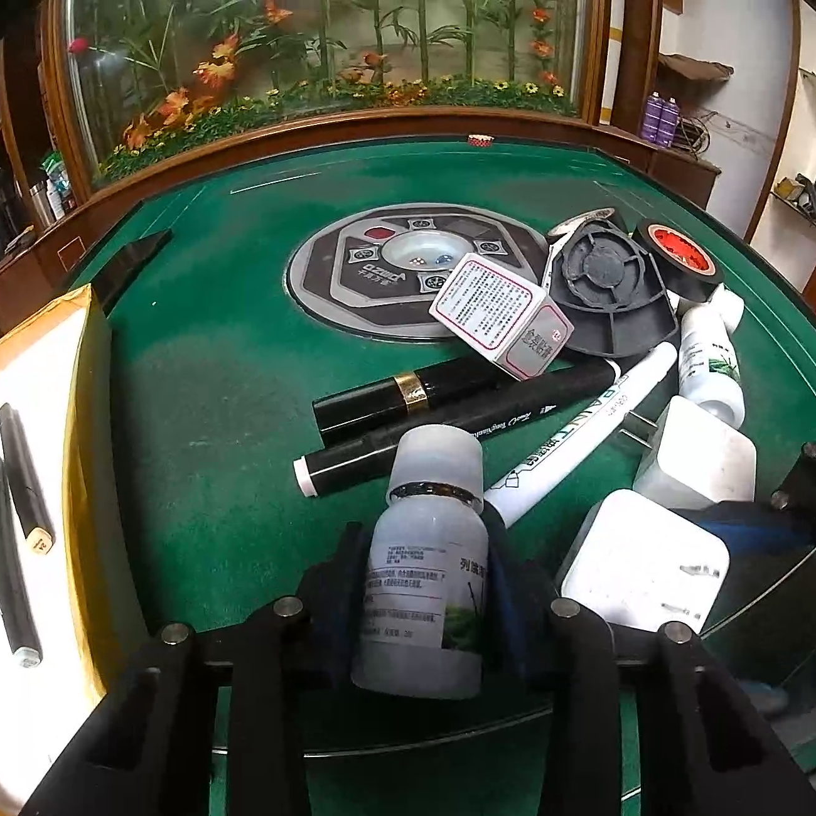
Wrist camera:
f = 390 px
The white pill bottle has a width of 3.1cm.
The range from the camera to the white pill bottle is 8.9cm.
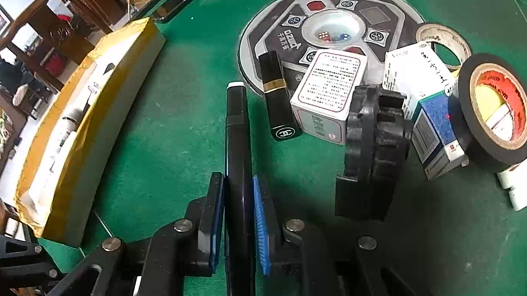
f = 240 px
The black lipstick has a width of 1.7cm.
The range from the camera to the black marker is 12.6cm.
